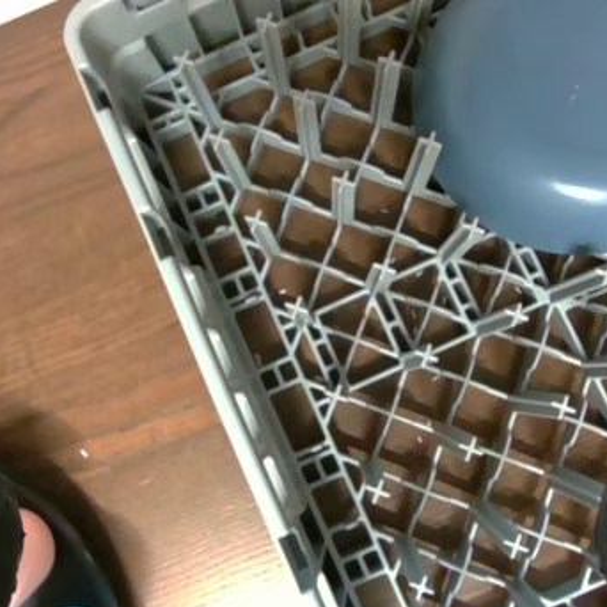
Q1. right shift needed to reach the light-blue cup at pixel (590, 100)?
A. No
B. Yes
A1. B

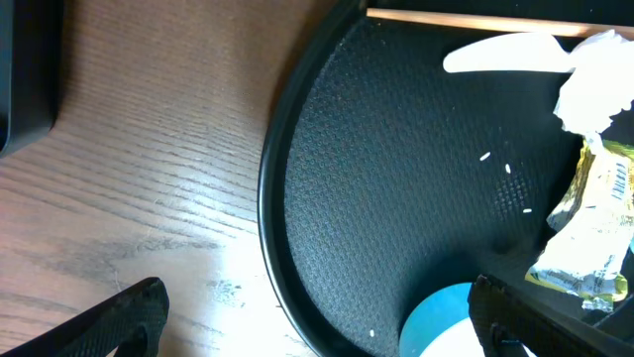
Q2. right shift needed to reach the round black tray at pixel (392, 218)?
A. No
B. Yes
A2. B

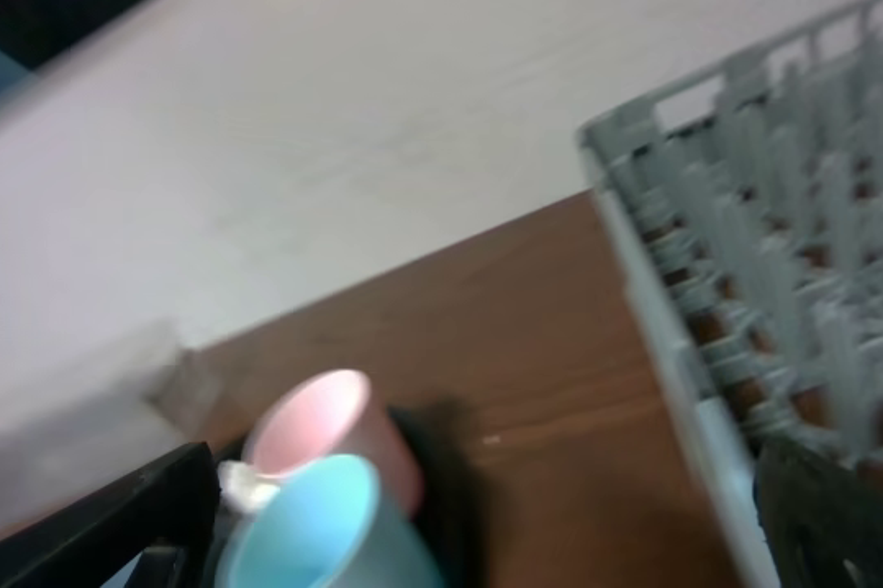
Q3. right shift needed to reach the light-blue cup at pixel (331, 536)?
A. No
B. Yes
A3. A

